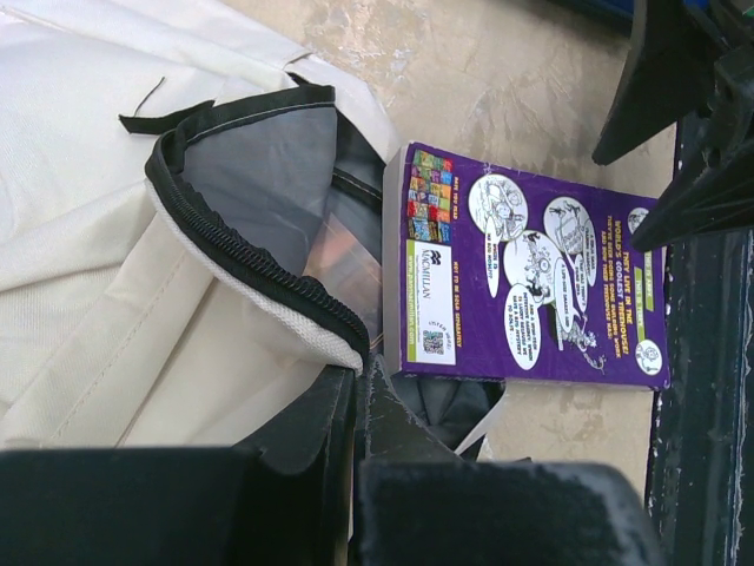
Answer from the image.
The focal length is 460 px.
Query: What would you say the width of the book at pixel (516,280) is? (in m)
Result: 0.130
